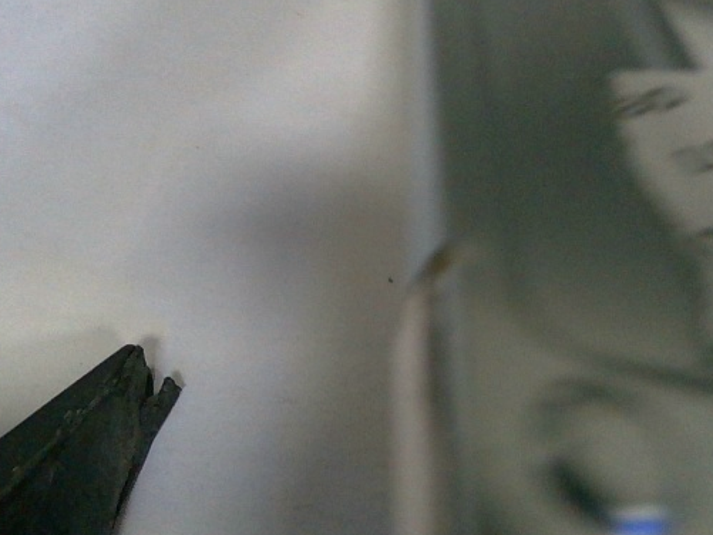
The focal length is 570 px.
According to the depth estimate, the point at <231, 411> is 10.2 cm from the camera.
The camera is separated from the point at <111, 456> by 8.2 cm.
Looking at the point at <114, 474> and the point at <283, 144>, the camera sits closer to the point at <114, 474>.
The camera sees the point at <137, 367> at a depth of 9.0 cm.
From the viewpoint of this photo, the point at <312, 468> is 10.1 cm away.
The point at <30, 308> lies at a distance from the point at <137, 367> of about 3.0 cm.
